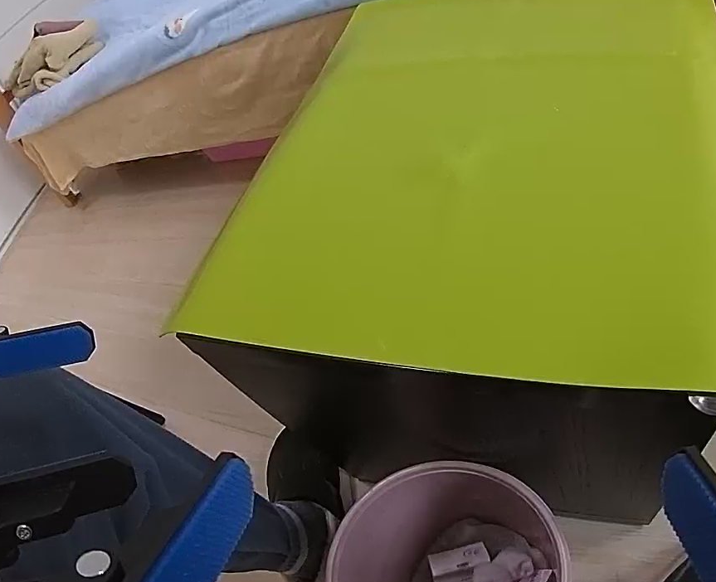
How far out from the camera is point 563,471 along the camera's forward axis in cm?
38.3

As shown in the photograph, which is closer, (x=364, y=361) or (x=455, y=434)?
(x=364, y=361)

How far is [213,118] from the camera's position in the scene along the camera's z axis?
104.9 cm

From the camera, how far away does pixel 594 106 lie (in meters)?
0.380

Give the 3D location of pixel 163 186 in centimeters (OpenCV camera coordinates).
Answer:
(-58.3, -30.9, 141.9)

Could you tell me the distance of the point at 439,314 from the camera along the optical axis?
0.310 m

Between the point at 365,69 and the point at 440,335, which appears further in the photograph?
the point at 365,69

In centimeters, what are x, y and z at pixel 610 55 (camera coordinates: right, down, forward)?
(23.5, -23.6, 41.8)

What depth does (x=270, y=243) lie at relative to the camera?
0.414 m

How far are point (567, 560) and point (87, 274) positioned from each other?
4.578ft

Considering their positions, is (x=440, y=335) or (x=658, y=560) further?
(x=658, y=560)

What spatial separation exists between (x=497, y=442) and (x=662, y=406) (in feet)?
0.502

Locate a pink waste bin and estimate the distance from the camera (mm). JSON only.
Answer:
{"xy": [344, 574], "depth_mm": 417}

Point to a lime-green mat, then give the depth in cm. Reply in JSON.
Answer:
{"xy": [519, 192], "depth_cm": 34.7}

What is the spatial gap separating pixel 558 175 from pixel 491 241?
0.256 ft

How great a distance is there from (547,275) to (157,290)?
1.020 metres

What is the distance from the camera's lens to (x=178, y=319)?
1.329 ft

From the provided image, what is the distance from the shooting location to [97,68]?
3.496 ft

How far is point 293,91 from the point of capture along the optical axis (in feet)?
3.008
